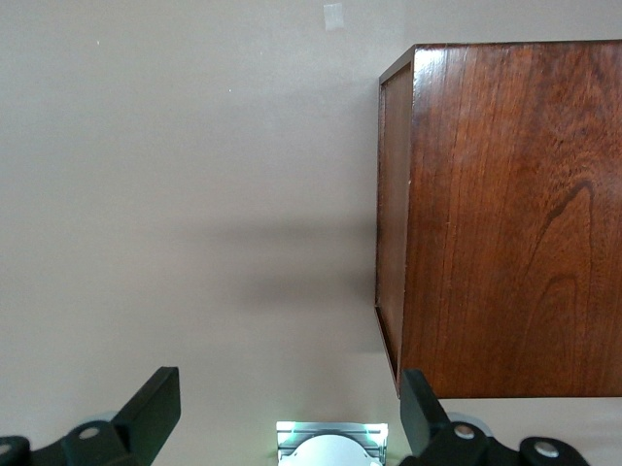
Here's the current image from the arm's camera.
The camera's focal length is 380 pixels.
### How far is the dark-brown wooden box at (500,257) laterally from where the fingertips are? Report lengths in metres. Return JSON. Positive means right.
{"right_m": 0.185}

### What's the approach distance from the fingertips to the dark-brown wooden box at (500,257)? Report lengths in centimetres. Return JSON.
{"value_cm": 19.2}

